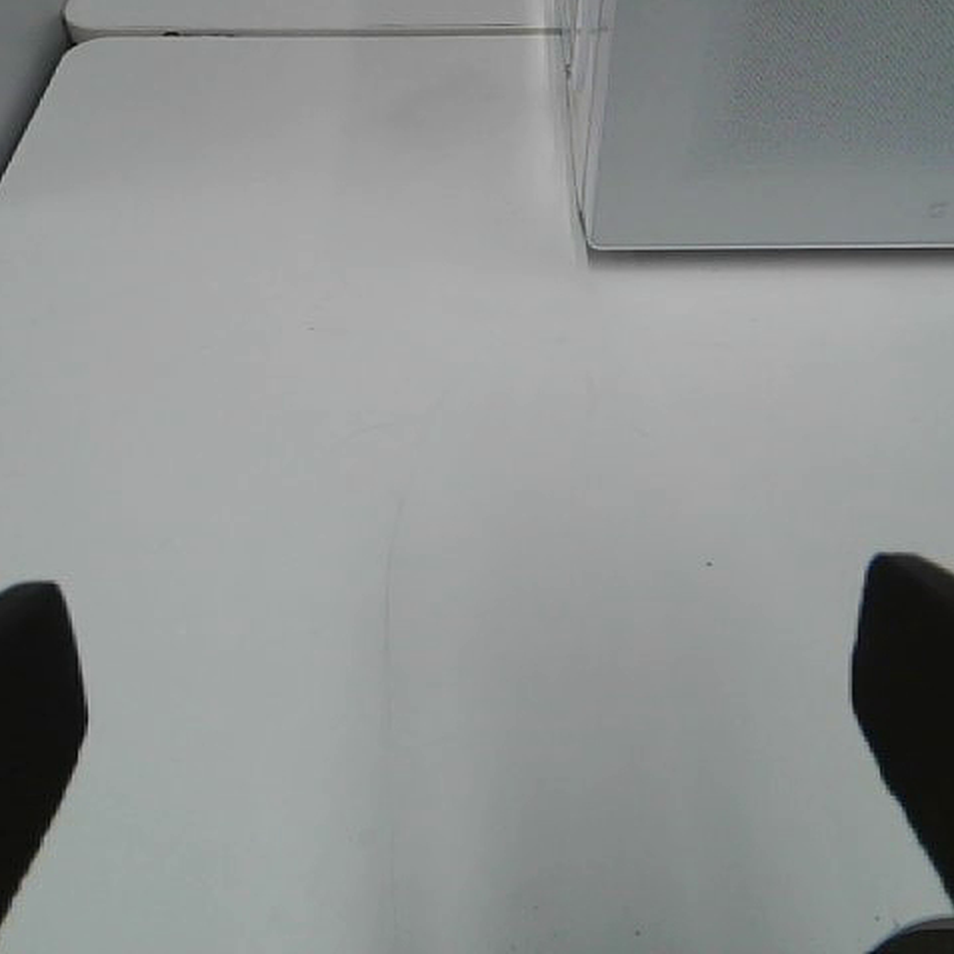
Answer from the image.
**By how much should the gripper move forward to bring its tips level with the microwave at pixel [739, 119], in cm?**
The microwave at pixel [739, 119] is 38.4 cm ahead.

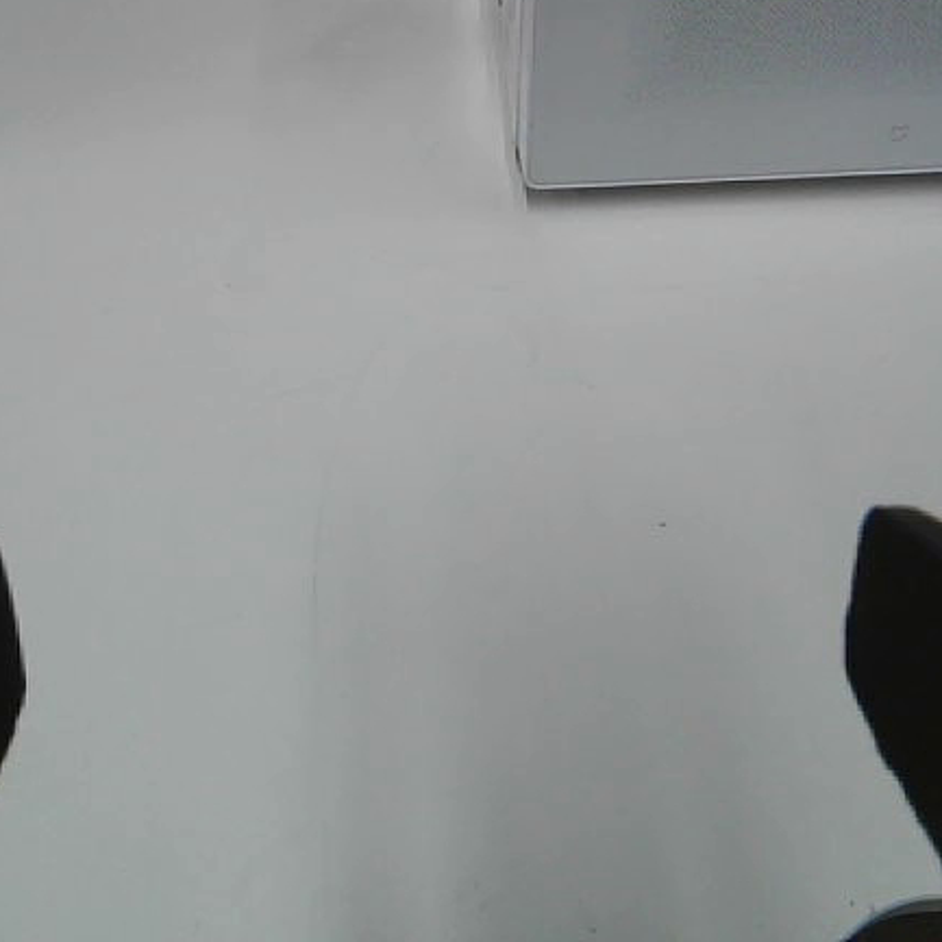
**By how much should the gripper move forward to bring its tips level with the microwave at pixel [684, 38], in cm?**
The microwave at pixel [684, 38] is 39.8 cm ahead.

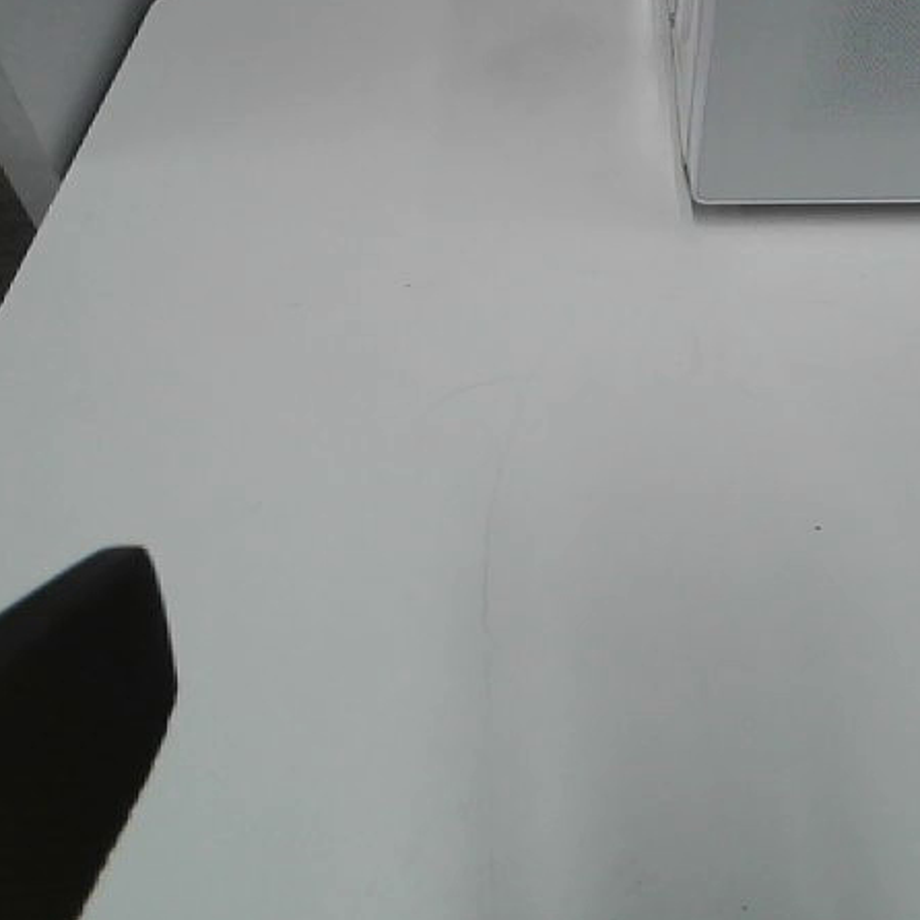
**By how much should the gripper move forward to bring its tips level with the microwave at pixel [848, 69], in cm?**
The microwave at pixel [848, 69] is 38.4 cm ahead.

